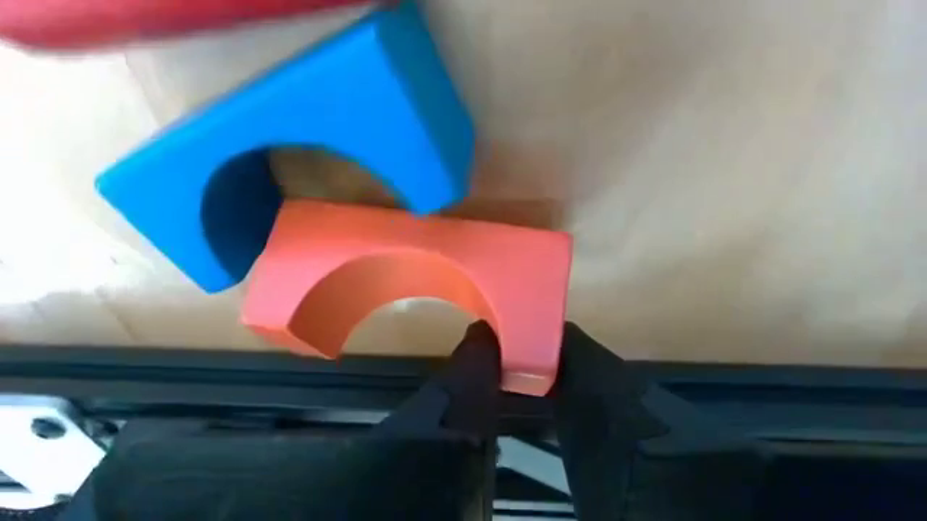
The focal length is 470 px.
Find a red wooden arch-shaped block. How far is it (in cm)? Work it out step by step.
Position in the image: (352, 258)
Opposite edges: (252, 272), (563, 315)
Span in pixels = sqrt((563 - 252)^2 + (315 - 272)^2) = 314 px
True span: about 6.1 cm
Depth = focal length * true span / span in pixels = 470 * 6.1 / 314 = 9.1 cm
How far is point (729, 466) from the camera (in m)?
0.040
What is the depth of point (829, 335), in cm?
13.1
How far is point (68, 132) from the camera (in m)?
0.103
